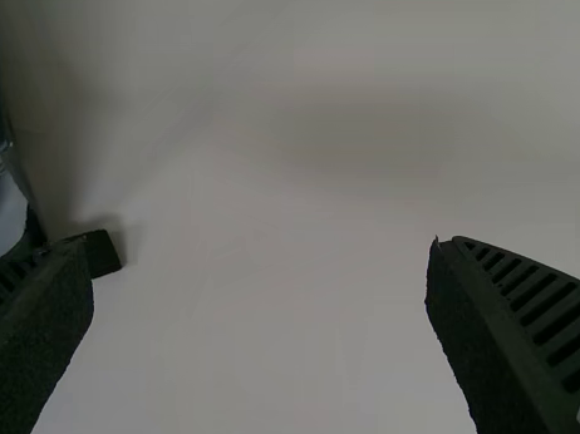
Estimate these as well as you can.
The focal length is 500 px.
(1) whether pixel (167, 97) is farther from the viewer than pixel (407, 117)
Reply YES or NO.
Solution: YES
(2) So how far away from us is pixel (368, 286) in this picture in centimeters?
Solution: 25.9 cm
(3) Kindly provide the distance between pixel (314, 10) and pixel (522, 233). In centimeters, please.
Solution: 18.2 cm
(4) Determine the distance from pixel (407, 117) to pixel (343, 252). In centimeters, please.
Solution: 8.4 cm
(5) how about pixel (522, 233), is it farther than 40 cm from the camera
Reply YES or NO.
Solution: NO
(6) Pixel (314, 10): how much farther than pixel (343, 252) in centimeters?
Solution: 4.1 cm
